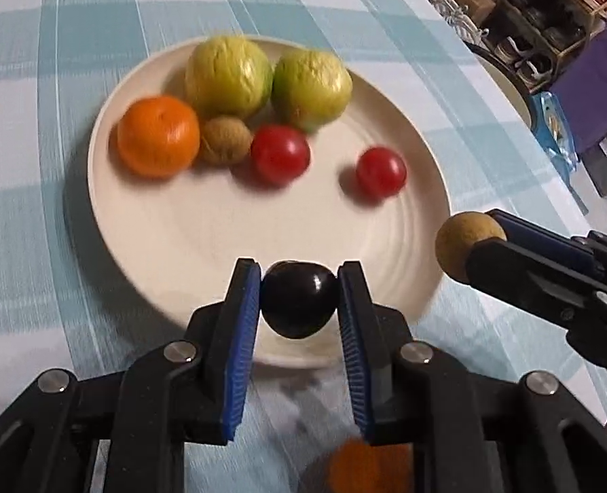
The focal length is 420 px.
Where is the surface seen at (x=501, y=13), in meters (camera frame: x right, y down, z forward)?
(0.826, -0.909, 1.373)

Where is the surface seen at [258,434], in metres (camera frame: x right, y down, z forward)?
(-0.019, 0.083, 0.170)

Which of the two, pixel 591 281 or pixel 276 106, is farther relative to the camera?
pixel 276 106

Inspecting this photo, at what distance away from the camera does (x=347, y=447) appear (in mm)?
162

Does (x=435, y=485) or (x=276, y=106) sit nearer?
(x=435, y=485)

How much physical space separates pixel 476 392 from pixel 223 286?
0.442 feet

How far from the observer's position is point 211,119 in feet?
0.682

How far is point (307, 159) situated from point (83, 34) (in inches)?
6.82

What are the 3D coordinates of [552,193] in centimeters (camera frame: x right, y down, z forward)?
(23.1, -3.9, 33.8)

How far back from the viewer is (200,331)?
95 mm

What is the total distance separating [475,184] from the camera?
297 millimetres

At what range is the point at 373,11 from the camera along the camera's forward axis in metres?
0.363

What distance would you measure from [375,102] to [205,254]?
0.492 ft

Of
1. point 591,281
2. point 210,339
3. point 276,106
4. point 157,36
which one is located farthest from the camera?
point 157,36

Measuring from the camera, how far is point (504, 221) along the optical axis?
151 millimetres

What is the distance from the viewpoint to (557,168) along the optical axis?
0.805m

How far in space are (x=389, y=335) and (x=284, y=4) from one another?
317 mm

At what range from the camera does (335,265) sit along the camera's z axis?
218mm

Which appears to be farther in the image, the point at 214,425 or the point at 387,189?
the point at 387,189

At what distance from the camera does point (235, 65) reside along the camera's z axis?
7.55 inches

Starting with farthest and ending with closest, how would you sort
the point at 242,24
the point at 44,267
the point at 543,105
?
the point at 543,105 > the point at 242,24 > the point at 44,267

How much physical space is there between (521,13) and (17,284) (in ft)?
5.673

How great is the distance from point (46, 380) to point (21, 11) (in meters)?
0.273
